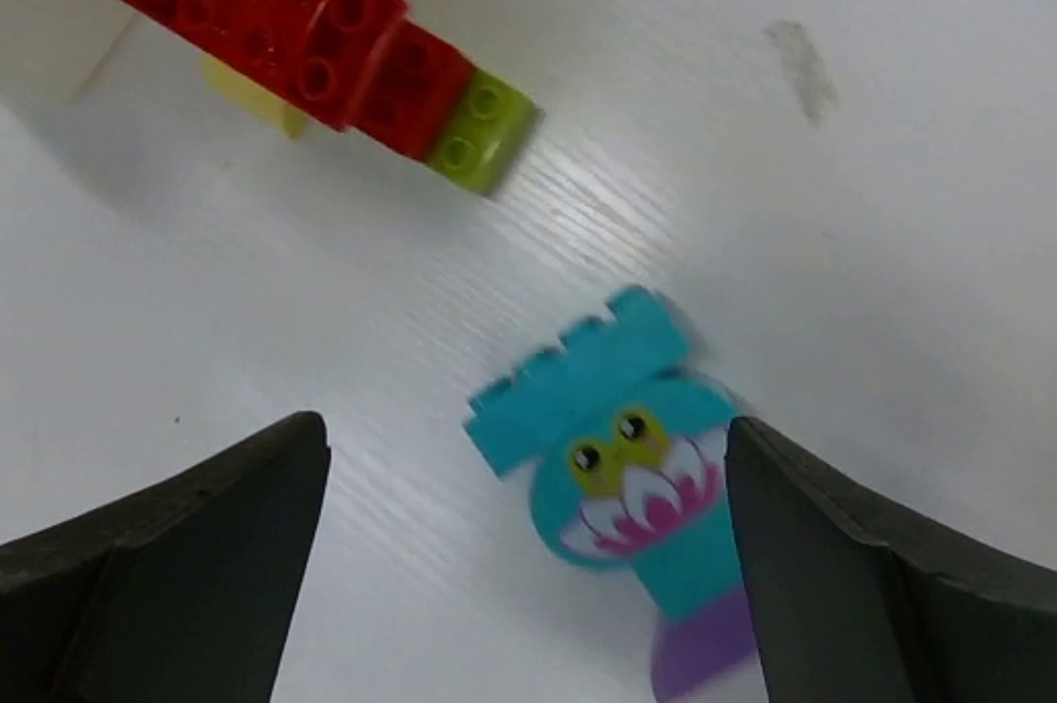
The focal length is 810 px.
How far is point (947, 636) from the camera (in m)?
0.066
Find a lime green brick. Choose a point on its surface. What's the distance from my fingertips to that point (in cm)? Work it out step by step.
Where the fingertips would meet: at (522, 434), depth ≈ 14.9 cm
Lime green brick: at (491, 121), depth ≈ 22.4 cm
Forward = object depth - fingertip depth = 22.4 - 14.9 = 7.5 cm
Right of the fingertips ≈ -1.1 cm
Down from the fingertips ≈ -7.8 cm
Total distance = √(forward² + right² + down²) = √(7.5² + (-1.1)² + (-7.8)²) = 10.9 cm
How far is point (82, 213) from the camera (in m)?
0.270
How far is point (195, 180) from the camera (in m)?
0.262
